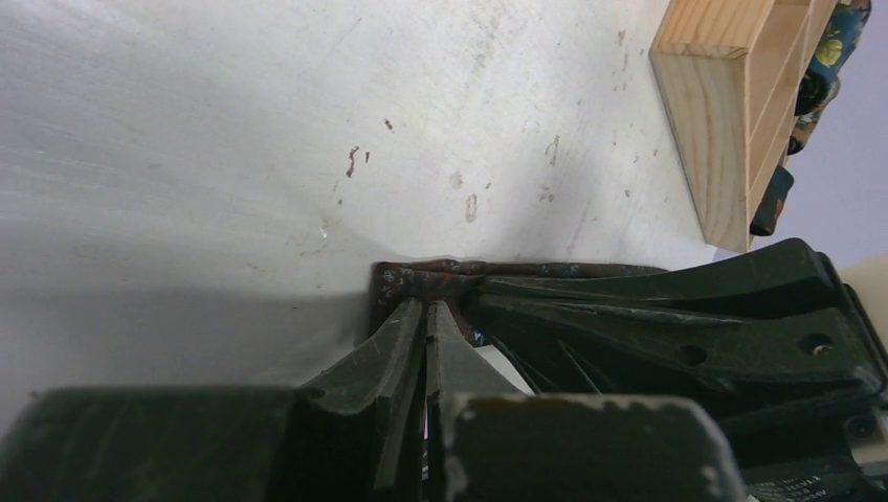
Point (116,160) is 0.0 centimetres above the tabletop.
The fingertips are 1.7 centimetres off the tabletop.
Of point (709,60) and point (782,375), point (709,60) is lower.
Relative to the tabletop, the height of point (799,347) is 11.2 centimetres.
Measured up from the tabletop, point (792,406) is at 11.6 centimetres.
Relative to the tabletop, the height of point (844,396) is 12.5 centimetres.
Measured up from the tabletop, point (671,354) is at 8.2 centimetres.
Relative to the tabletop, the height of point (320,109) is 0.0 centimetres.
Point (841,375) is 12.2 centimetres above the tabletop.
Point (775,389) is 11.1 centimetres above the tabletop.
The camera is 10.3 centimetres above the tabletop.
